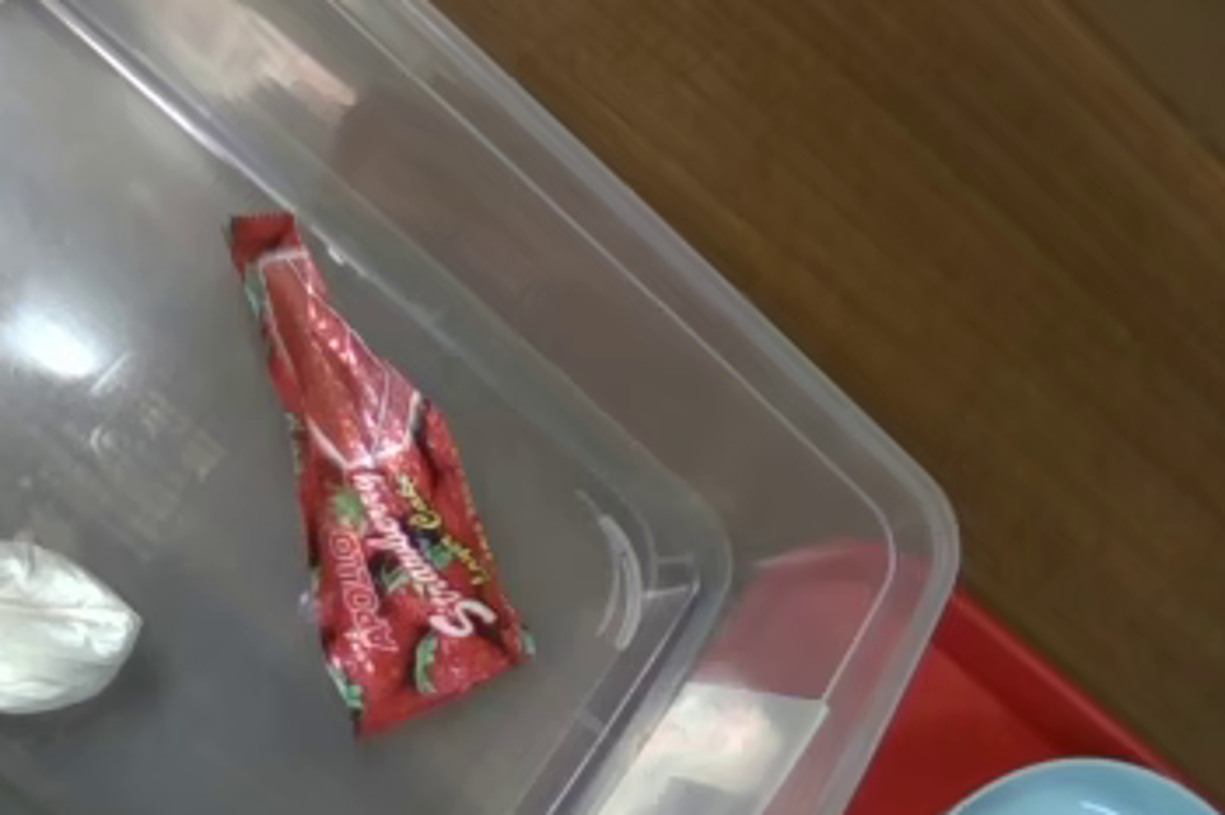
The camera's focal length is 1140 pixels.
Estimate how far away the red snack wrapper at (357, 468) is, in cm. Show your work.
Real size ≈ 13.5 cm
Edge pixels: (261, 217), (447, 700)
Size in pixels = √((447 - 261)² + (700 - 217)²) = 518 px
Distance from the camera = focal length × real size / size in pixels = 1140 × 13.5 / 518 = 29.7 cm
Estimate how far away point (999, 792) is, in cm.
34.2
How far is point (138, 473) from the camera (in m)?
0.29
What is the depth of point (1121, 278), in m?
0.42
